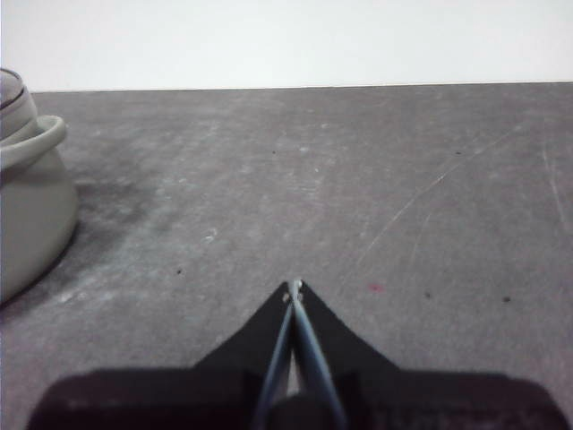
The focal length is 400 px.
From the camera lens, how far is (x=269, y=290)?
30.7 cm

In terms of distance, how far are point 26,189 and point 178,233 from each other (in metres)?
0.127

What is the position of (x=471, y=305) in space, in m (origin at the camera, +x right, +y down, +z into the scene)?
(0.122, 0.063, 0.279)

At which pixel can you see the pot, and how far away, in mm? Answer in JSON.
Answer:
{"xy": [27, 206], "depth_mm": 296}

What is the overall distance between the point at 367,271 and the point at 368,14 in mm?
522

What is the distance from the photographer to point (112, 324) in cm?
29.0

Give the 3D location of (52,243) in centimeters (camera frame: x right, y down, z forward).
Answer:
(-19.2, 2.4, 32.4)

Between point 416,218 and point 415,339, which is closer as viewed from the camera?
point 415,339

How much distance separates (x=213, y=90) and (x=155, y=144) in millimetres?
260

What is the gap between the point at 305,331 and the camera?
98 mm

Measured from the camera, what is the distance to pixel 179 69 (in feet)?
2.570

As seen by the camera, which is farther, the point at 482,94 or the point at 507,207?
the point at 482,94

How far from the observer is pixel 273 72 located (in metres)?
0.754

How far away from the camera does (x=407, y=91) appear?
688 mm

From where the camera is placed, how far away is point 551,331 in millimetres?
256

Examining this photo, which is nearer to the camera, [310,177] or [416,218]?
[416,218]

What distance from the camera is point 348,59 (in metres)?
0.717

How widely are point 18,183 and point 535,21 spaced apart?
725 millimetres
